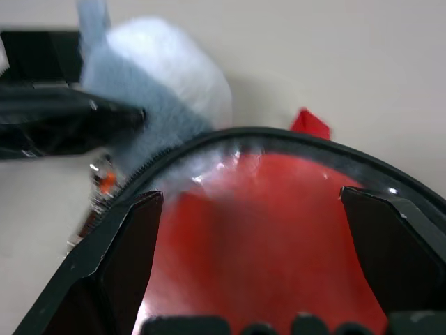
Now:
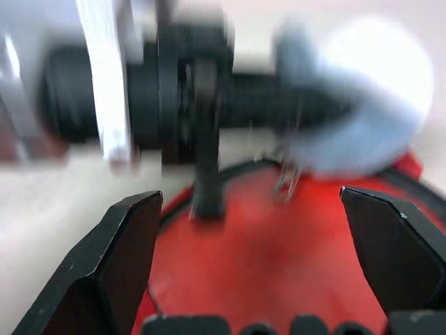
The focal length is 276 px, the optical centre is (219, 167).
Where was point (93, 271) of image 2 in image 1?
on the gripper
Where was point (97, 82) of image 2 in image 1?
out of view
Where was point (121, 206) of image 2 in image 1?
on the gripper
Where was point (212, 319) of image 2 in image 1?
on the gripper
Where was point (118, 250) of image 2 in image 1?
on the gripper
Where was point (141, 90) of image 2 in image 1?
out of view
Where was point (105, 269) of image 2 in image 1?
on the gripper
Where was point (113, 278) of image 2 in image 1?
on the gripper
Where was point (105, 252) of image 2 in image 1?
on the gripper
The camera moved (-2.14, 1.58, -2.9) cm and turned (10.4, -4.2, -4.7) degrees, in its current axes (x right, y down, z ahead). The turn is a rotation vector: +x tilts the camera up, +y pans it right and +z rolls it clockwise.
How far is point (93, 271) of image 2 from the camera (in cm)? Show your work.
Match in image 1: it moves with the camera, so can't triangulate
Estimated depth ≈ 5.8 cm
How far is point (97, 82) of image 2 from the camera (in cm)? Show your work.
Match in image 1: out of view, so can't triangulate
Estimated depth ≈ 9.7 cm
